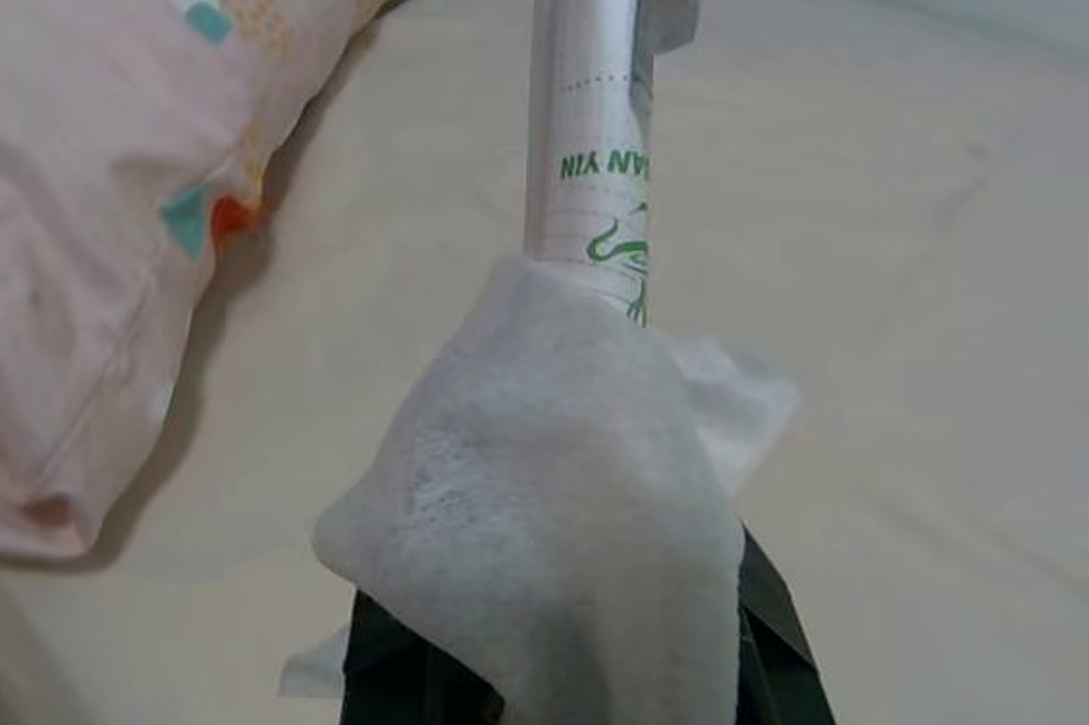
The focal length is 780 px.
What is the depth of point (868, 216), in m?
0.500
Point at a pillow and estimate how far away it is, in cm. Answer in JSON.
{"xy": [93, 53], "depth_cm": 33.6}
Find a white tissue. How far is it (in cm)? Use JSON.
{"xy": [538, 519], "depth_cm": 6.5}
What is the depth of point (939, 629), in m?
0.291
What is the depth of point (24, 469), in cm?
27.1
